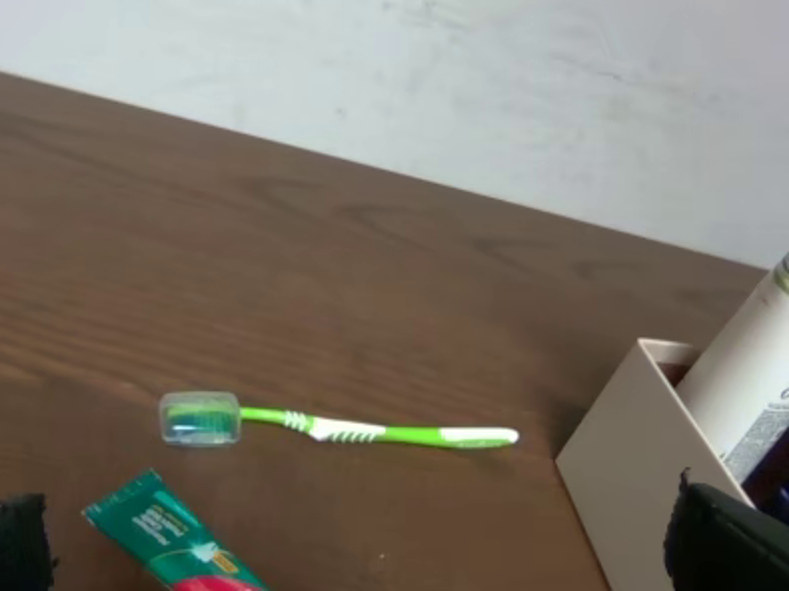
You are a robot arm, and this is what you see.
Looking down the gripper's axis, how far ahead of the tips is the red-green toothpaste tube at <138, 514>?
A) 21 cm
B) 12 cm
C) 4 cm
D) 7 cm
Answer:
B
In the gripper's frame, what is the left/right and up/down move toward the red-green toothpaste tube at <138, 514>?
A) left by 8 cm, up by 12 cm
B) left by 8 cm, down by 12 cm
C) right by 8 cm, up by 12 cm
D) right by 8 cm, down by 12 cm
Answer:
B
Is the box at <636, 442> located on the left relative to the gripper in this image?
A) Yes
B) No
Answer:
B
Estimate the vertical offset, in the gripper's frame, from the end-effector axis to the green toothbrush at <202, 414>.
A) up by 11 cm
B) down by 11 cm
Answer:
B
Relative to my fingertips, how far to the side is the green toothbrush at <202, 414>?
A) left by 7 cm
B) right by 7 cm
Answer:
A
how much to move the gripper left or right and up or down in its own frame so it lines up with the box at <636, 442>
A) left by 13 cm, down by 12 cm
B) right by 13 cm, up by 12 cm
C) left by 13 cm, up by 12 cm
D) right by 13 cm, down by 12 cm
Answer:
D
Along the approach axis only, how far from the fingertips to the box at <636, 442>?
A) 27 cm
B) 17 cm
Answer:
B
